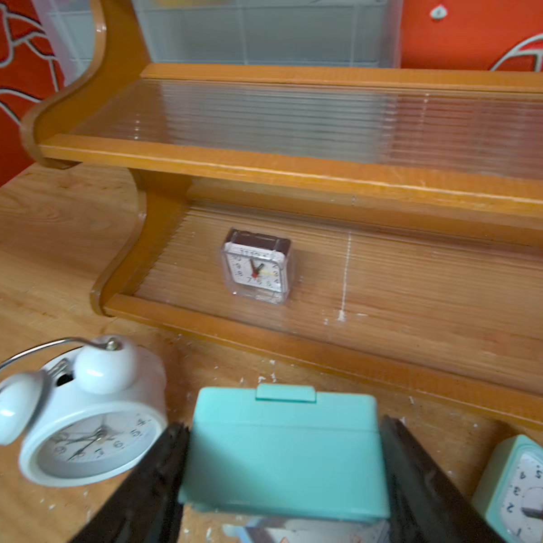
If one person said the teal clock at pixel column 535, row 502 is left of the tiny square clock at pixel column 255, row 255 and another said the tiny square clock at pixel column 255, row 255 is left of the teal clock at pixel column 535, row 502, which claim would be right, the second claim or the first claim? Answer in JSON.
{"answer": "the second claim"}
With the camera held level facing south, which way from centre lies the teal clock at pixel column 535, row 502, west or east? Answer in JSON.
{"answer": "west"}
